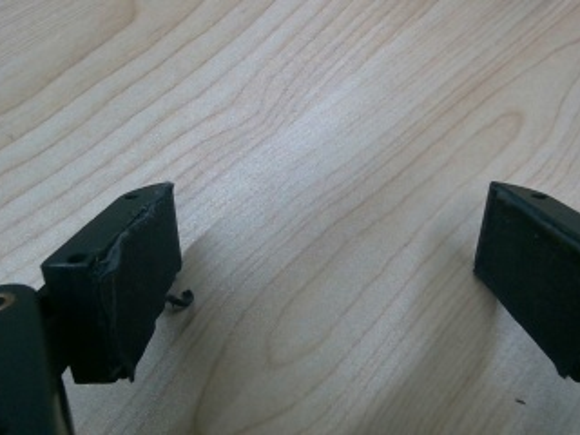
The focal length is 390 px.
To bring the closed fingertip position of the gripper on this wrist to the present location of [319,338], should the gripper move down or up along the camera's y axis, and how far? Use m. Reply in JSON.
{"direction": "down", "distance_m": 0.027}

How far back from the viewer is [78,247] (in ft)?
0.210

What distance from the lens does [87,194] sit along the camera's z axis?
11.1 centimetres

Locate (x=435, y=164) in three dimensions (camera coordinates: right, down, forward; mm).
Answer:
(42, -16, 113)

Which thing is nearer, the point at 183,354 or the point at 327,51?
the point at 183,354

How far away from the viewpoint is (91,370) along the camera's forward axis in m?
0.065

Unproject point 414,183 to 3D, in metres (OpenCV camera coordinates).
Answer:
(0.035, -0.009, 0.110)

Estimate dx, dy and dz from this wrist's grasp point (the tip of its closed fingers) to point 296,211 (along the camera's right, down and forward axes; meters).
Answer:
(-0.011, -0.004, -0.004)

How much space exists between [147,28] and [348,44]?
0.071m

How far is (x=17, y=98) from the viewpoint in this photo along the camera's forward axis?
0.126 metres

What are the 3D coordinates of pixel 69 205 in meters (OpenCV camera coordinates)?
(-0.061, -0.003, 0.110)

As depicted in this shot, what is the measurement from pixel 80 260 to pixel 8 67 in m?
0.108

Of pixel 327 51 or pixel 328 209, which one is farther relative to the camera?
pixel 327 51

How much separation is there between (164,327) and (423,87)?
0.104m

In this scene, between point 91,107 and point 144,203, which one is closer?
point 144,203

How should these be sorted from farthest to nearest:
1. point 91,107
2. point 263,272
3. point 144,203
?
point 91,107 → point 263,272 → point 144,203

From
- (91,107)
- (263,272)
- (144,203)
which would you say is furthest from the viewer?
(91,107)

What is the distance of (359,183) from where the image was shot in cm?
11.1

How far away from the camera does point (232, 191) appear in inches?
4.35

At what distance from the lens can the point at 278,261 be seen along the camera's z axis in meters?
0.102

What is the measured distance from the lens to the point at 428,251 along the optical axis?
10.2cm

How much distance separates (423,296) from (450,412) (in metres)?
0.026

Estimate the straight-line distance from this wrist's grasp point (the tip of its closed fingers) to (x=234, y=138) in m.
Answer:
0.040

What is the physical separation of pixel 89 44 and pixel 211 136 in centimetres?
6.0

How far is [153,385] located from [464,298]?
77 mm

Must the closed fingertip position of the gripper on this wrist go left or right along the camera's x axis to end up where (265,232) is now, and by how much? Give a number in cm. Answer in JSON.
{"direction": "left", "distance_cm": 1.9}

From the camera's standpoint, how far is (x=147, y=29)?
0.138 meters
